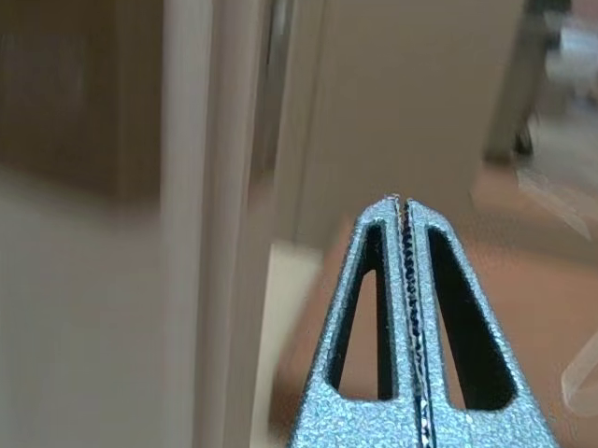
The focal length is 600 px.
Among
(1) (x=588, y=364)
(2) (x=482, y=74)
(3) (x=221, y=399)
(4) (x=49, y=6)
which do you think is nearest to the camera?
(4) (x=49, y=6)

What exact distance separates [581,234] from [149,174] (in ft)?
3.088

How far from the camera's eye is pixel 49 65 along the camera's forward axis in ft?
0.778

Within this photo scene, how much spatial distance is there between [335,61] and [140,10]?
0.827 metres

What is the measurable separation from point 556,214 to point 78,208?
91.2 cm

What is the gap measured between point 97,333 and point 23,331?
51 mm

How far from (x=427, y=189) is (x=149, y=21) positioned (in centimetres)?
89.7

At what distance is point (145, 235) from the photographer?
0.262 m

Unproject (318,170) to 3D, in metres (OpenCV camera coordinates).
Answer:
(0.036, -0.097, 1.105)

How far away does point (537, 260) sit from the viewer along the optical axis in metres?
0.949

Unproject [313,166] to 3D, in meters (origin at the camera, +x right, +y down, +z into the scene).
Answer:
(0.027, -0.104, 1.104)

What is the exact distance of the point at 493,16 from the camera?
3.007 feet

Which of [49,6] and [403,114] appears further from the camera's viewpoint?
[403,114]

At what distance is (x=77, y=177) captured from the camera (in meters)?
0.260

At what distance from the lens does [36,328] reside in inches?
12.74

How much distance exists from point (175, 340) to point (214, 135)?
0.103 m

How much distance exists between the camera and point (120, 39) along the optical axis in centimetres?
21.9

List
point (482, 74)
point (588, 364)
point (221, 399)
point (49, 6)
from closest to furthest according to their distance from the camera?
point (49, 6)
point (221, 399)
point (588, 364)
point (482, 74)

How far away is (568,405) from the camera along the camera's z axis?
2.172 feet

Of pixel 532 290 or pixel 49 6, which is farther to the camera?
pixel 532 290

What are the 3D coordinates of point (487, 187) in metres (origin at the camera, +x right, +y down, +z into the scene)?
(0.334, -0.065, 1.053)

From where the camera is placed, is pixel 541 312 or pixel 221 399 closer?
pixel 221 399

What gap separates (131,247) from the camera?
0.880ft
